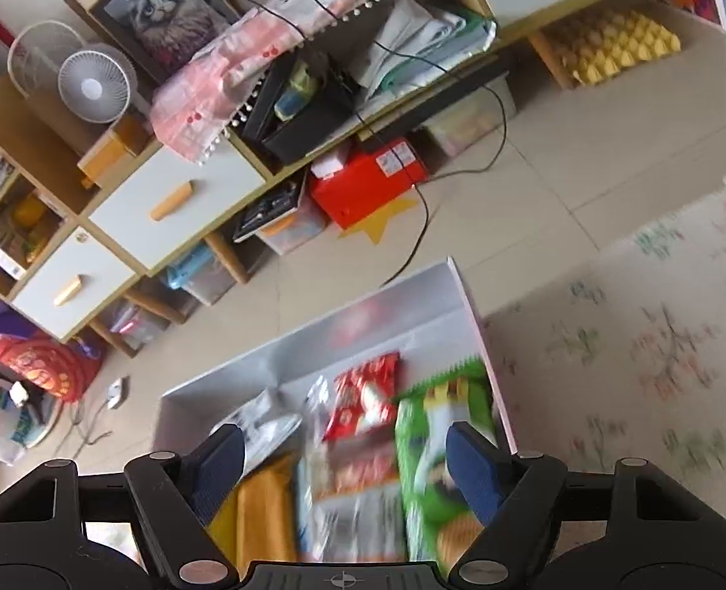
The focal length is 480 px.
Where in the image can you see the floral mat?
(696, 336)

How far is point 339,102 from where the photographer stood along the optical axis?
84.0 centimetres

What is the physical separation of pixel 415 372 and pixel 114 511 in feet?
0.764

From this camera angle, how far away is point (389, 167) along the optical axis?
0.942m

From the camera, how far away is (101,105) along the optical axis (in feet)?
2.810

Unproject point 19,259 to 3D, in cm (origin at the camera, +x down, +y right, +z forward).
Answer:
(-10.1, -86.3, 97.7)

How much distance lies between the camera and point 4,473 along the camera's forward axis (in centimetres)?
142.9

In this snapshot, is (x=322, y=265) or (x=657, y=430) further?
(x=322, y=265)

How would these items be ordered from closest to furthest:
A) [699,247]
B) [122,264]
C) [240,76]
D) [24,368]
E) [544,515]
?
[544,515] → [699,247] → [240,76] → [122,264] → [24,368]

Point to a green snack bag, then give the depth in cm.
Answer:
[430,451], 20.7 cm

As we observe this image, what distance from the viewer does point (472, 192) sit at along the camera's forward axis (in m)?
0.881

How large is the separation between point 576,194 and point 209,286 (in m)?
0.850

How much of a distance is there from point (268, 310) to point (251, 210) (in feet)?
0.726

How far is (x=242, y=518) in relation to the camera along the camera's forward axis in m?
0.245

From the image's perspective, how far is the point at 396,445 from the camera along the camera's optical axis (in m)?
0.226

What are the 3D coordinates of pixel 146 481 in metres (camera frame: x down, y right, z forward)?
(0.035, -0.041, 0.078)

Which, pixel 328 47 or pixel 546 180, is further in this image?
pixel 328 47

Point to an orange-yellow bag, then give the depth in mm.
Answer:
(263, 516), 241 mm

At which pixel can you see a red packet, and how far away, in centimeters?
(366,397), 26.1 centimeters

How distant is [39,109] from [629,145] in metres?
1.194

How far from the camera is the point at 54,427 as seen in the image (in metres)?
1.325
